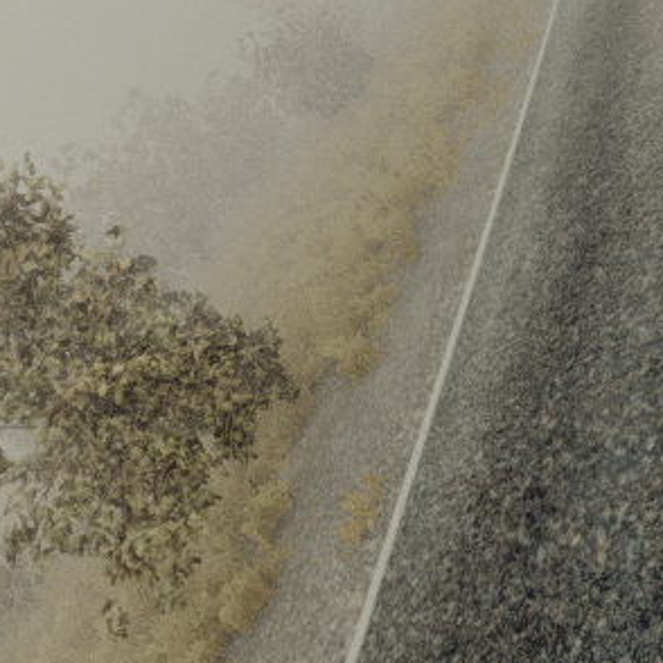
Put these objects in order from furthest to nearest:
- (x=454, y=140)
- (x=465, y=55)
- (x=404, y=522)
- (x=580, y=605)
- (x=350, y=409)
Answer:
(x=465, y=55)
(x=454, y=140)
(x=350, y=409)
(x=404, y=522)
(x=580, y=605)

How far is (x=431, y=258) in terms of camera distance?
1068cm

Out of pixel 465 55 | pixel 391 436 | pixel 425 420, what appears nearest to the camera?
pixel 425 420

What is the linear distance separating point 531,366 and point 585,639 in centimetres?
255

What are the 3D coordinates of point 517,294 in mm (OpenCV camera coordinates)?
(1945, -439, 7468)

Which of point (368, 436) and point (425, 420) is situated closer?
point (425, 420)

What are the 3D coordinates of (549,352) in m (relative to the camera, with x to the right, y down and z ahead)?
(1.90, 0.13, 6.34)

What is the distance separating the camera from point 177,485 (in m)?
7.30

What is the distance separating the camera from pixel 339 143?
2308cm

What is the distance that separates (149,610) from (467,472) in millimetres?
5666

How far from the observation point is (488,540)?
558 centimetres

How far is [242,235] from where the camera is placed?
26.0 meters

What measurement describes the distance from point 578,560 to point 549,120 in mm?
6882

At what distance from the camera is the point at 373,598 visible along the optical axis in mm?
6439

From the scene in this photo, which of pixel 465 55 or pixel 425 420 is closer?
pixel 425 420

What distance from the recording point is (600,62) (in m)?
9.51

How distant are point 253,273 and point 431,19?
41.9 ft

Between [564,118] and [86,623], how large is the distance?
10676 mm

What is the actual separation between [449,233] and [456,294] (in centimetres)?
191

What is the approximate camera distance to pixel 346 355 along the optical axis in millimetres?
10108

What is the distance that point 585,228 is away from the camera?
7.09 metres
